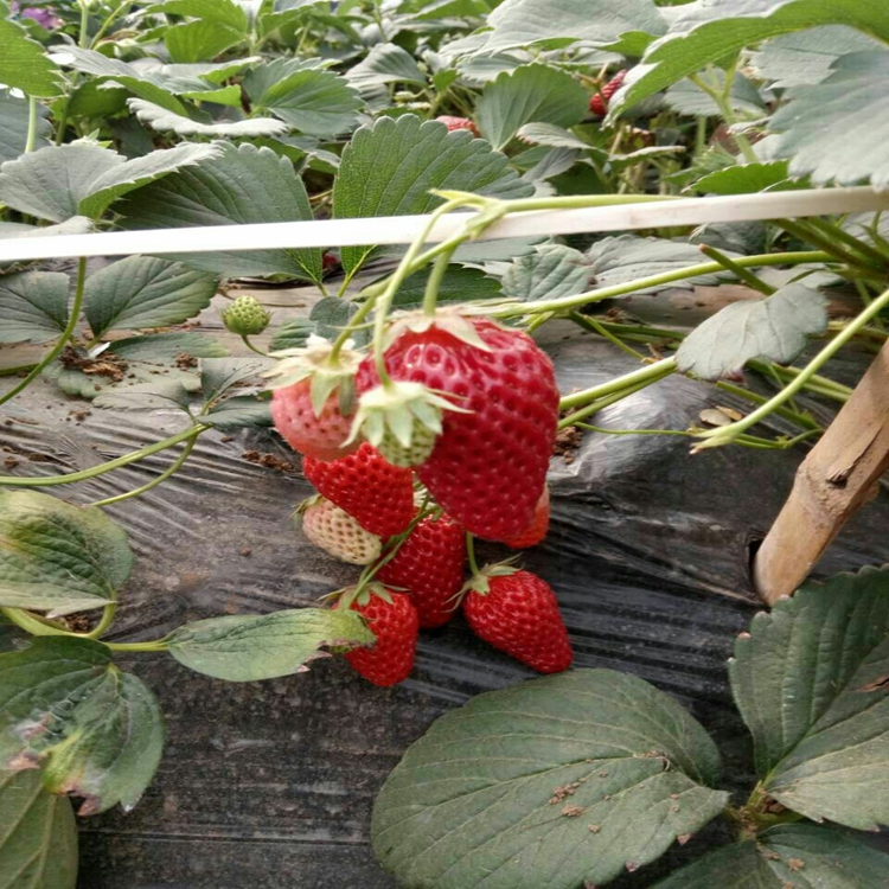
Give the depth of the spot at [88, 363] relative to the camera.
Answer: 17.3 inches
Give the depth of the large red strawberry at pixel [491, 422] relative to the camera.
Answer: 10.5 inches
Give the depth of the green calyx at pixel [401, 421] relative to the camera.
Answer: 9.7 inches
Give the depth of the strawberry leaf at pixel [264, 641] relative to the camera.
Answer: 12.9 inches
Give the depth of the spot at [241, 478] relative to the camera.
Answer: 16.3 inches
Give the depth of the spot at [857, 12] relative to the camera.
Answer: 10.7 inches
What's the straight distance from the strawberry leaf at pixel [264, 641] over to the large red strawberry at pixel [491, 422]?
Answer: 3.8 inches
